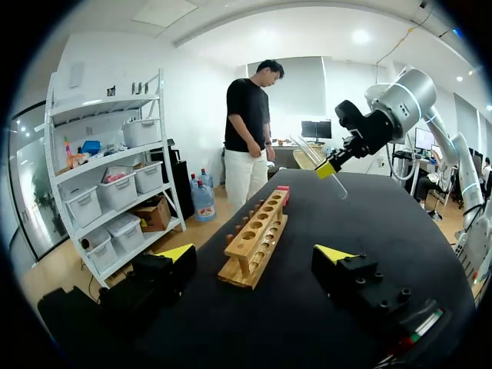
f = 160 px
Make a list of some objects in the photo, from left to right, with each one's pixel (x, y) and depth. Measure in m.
white plastic storage bin: [118, 194], 0.911 m
white plastic storage bin: [125, 229], 1.010 m
white plastic storage bin: [137, 133], 1.064 m
white plastic storage bin: [148, 177], 1.213 m
white metal shelf: [151, 237], 1.255 m
brown cardboard box: [154, 213], 1.310 m
blue water jug: [194, 184], 1.927 m
blue water jug: [202, 197], 1.775 m
blue water jug: [207, 179], 2.291 m
wooden test tube rack: [249, 252], 0.215 m
black computer monitor: [317, 130], 2.506 m

